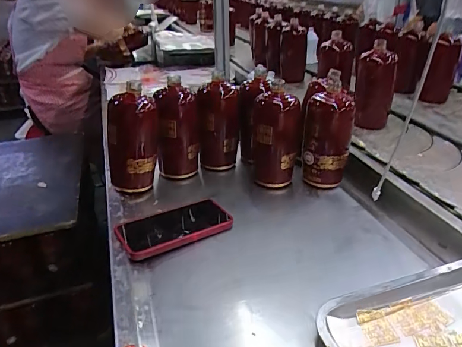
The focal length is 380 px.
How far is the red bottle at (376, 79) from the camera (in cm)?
89.2
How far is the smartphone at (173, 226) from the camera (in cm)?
59.1
